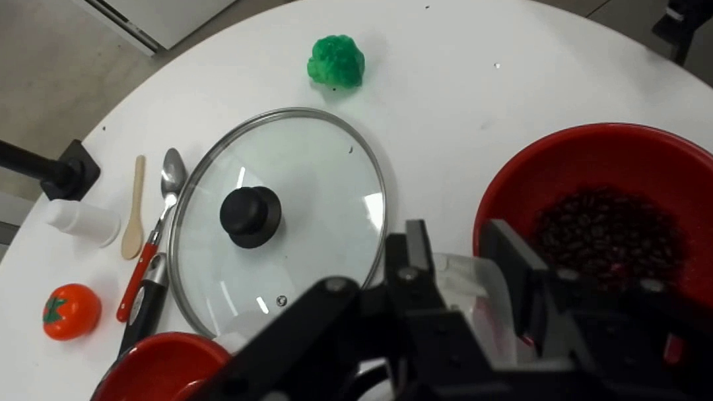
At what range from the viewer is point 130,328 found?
488mm

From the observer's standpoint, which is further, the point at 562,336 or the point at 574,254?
the point at 574,254

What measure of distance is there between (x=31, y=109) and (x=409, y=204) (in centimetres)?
228.1

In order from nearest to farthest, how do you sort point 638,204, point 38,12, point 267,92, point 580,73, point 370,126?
point 638,204 < point 580,73 < point 370,126 < point 267,92 < point 38,12

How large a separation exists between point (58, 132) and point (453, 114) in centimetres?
203.4

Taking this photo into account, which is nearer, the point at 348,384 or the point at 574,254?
the point at 348,384

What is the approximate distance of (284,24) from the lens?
23.11 inches

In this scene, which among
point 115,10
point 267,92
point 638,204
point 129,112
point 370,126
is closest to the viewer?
point 638,204

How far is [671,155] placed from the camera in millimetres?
334

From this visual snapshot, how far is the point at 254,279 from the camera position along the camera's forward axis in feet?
1.573

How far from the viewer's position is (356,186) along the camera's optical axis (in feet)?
1.512

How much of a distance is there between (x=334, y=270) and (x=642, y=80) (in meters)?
0.306

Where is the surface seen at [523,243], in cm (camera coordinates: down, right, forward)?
(1.3, 5.2, 15.0)

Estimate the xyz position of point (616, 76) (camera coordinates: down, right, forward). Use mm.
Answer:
(-103, 215, 398)

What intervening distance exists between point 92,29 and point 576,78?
89.76 inches

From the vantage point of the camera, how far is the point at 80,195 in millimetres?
632

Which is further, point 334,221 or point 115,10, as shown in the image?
point 115,10

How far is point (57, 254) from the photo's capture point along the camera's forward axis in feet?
2.005

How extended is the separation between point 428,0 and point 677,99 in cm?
25.5

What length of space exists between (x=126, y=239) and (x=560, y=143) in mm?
480

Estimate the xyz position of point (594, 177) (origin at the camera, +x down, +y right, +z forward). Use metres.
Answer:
(-0.018, 0.187, 0.378)

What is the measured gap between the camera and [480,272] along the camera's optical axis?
171 millimetres

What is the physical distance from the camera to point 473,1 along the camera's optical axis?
0.482m
